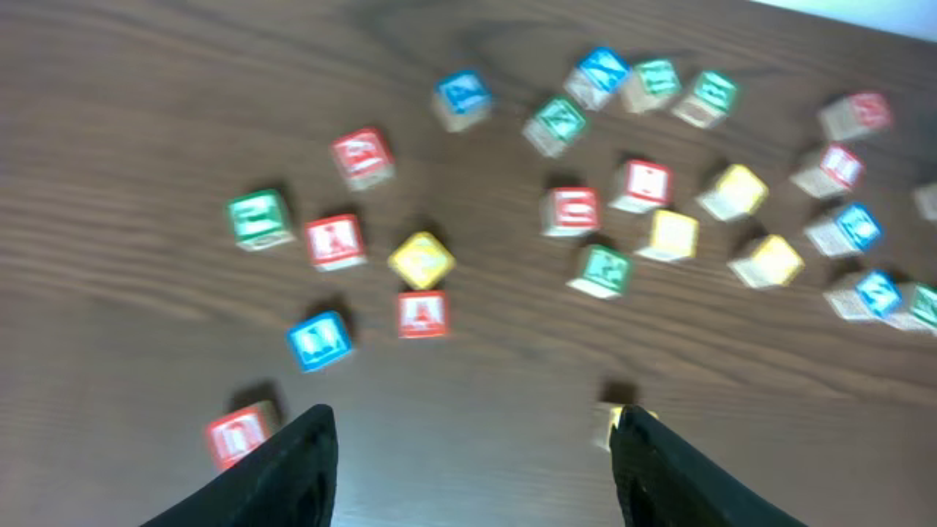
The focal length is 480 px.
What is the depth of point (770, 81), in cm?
42.6
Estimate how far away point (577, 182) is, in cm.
38.4
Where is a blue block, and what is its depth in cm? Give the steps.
Pixel: (319, 341)
Opposite edges: (295, 353), (346, 329)
Span in pixels = √((346 − 295)² + (353 − 329)²) = 56 px
Physical span ≈ 3.5 cm
Depth = focal length × physical span ÷ span in pixels = 480 × 3.5 ÷ 56 = 30.0 cm
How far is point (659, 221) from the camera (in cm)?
35.6
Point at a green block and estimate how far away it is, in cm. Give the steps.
Pixel: (713, 88)
Opposite edges: (697, 81), (734, 99)
Span in pixels = √((734 − 697)² + (99 − 81)²) = 41 px
Physical span ≈ 3.4 cm
Depth = focal length × physical span ÷ span in pixels = 480 × 3.4 ÷ 41 = 39.8 cm
